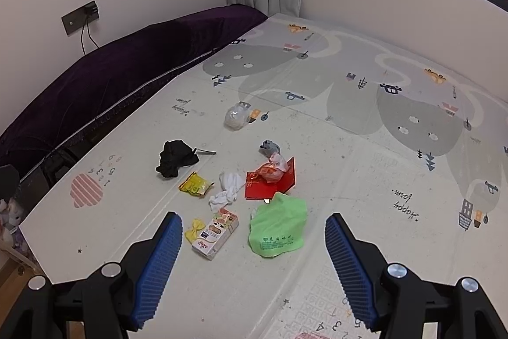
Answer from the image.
[request] need width of the green cloth near column 279, row 220
I need it in inches. No need to be exact.
[reply] 5 inches
[request] At what distance from the camera does the long purple cushion near column 118, row 68 appear? I need it in inches. No need to be exact.
[reply] 36 inches
[request] How distant is the red packet near column 257, row 189 from the green cloth near column 279, row 220? I need it in inches. No need to be exact.
[reply] 5 inches
